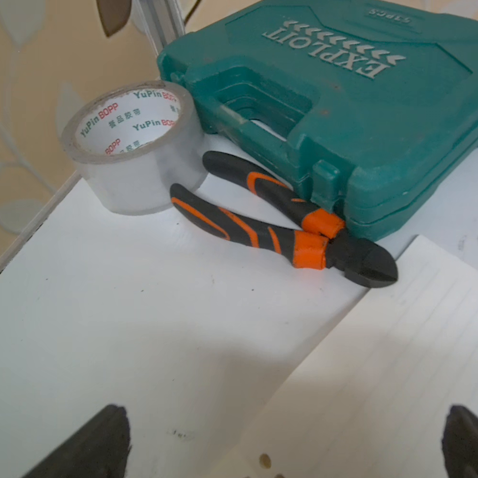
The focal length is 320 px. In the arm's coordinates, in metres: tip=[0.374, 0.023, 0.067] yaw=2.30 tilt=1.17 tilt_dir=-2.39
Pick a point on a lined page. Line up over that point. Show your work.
Lined page: pixel (442, 339)
Spot straight below the gripper: (295, 455)
Offset right in the image ≈ 0.075 m
Offset up in the image ≈ 0.045 m
Image right, in the arm's axes = (cos(yaw), sin(yaw)) = (cos(2.30), sin(2.30)) = (-0.666, 0.746)
Image up, in the arm's axes = (-sin(yaw), cos(yaw)) = (-0.746, -0.666)
Move = offset right · image right + offset up · image up = 0.075 · (-0.666, 0.746) + 0.045 · (-0.746, -0.666) = (-0.084, 0.026) m
New position = tip + move = (0.374, 0.023) + (-0.084, 0.026) = (0.290, 0.049) m
Distance to move = √((-0.084)² + 0.026²) = 0.088 m
Lined up to begin with (within 0.02 m)? 0.088 ≥ 0.02, so no
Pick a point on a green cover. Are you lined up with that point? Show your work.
Green cover: pixel (384, 86)
Spot straight below the gripper: (295, 455)
Offset right in the image ≈ 0.064 m
Offset up in the image ≈ 0.178 m
Image right, in the arm's axes = (cos(yaw), sin(yaw)) = (cos(2.30), sin(2.30)) = (-0.666, 0.746)
Image up, in the arm's axes = (-sin(yaw), cos(yaw)) = (-0.746, -0.666)
Move = offset right · image right + offset up · image up = 0.064 · (-0.666, 0.746) + 0.178 · (-0.746, -0.666) = (-0.175, -0.071) m
New position = tip + move = (0.374, 0.023) + (-0.175, -0.071) = (0.199, -0.048) m
Distance to move = √((-0.175)² + (-0.071)²) = 0.189 m
Lined up (within 0.02 m)? 0.189 ≥ 0.02, so no
